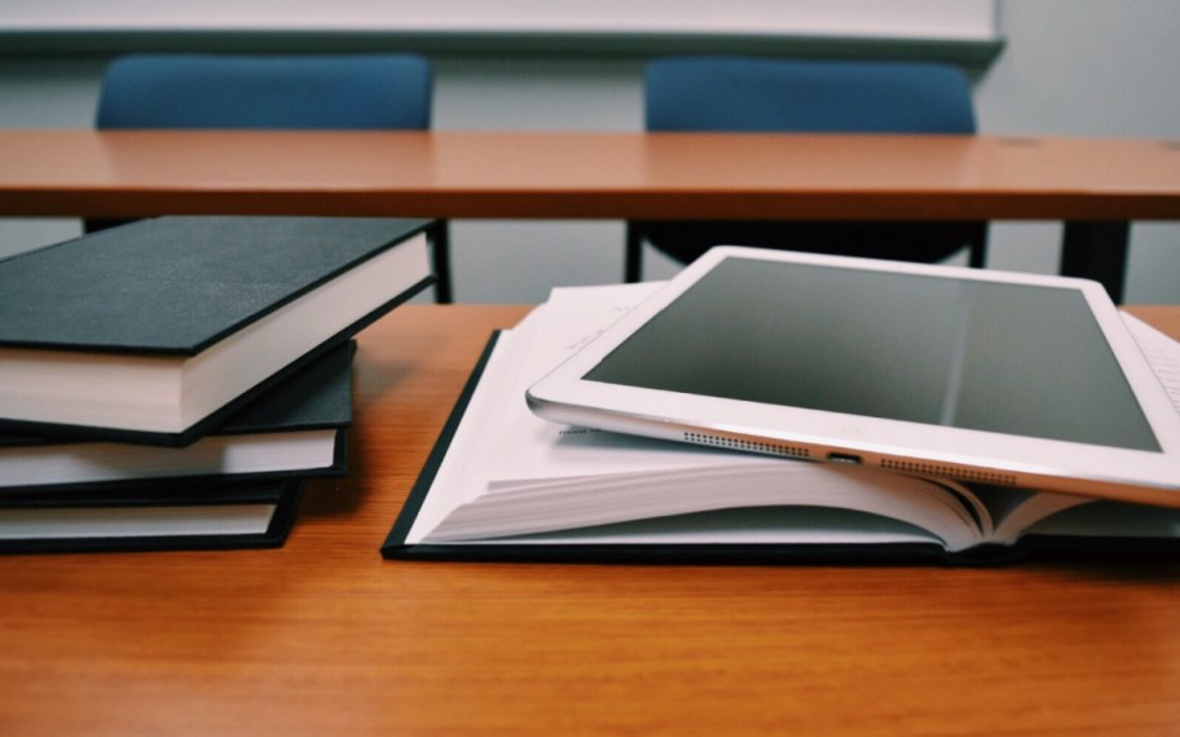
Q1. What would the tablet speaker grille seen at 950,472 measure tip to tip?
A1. 0.034 meters

